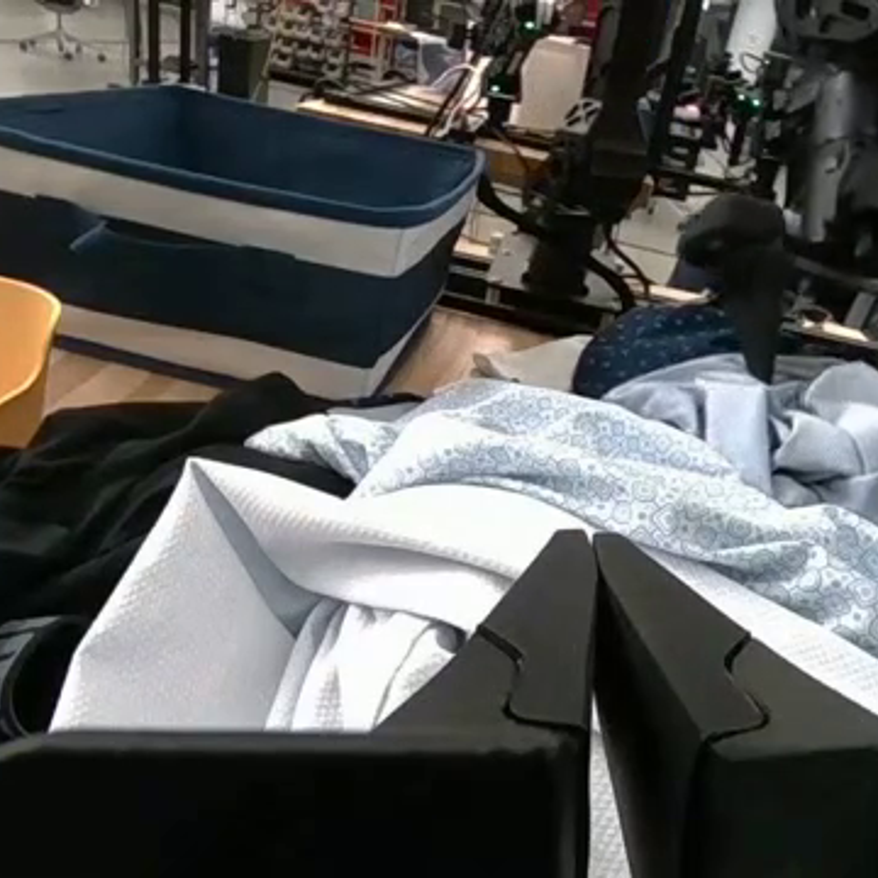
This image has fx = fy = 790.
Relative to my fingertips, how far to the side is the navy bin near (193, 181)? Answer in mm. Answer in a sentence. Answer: To be in line with the navy bin near (193, 181), the fingertips should slide 184 millimeters to the left.
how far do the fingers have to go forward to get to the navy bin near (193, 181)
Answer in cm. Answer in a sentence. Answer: Looking down the gripper's axis, the fingertips are behind the navy bin near (193, 181) by 34.7 centimeters.
